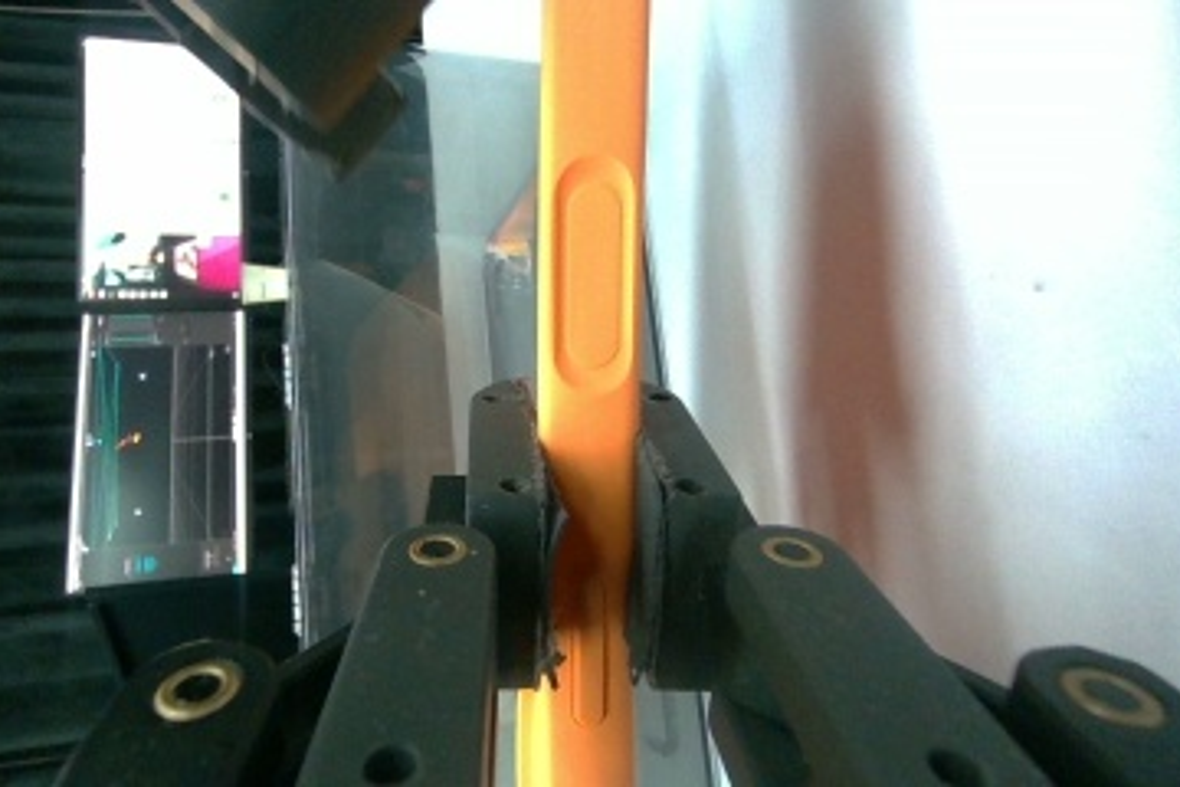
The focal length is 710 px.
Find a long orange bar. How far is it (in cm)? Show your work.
Pixel: (578, 716)
Edge pixels: (539, 392), (637, 394)
Size in pixels = sqrt((637 - 539)^2 + (394 - 392)^2) = 98 px
Real size ≈ 1.2 cm
Depth = focal length * real size / size in pixels = 710 * 1.2 / 98 = 8.7 cm
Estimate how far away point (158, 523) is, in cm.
140.1
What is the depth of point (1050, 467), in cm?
10.3
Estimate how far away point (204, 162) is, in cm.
153.1
